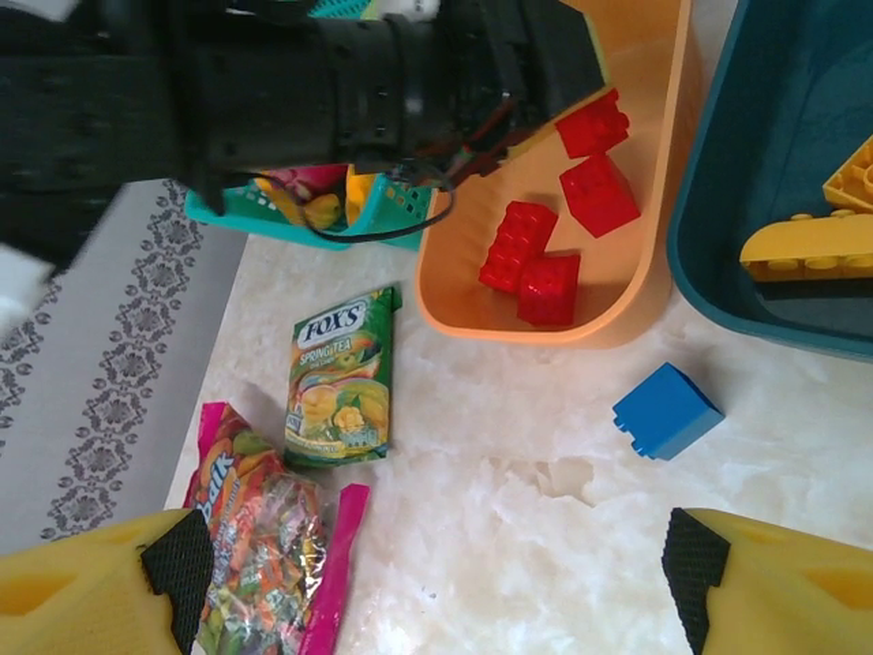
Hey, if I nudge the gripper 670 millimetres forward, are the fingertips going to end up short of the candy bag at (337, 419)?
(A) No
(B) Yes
A

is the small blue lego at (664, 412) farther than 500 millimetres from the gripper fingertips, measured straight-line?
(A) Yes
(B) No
B

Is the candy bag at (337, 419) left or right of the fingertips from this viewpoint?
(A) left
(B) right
A

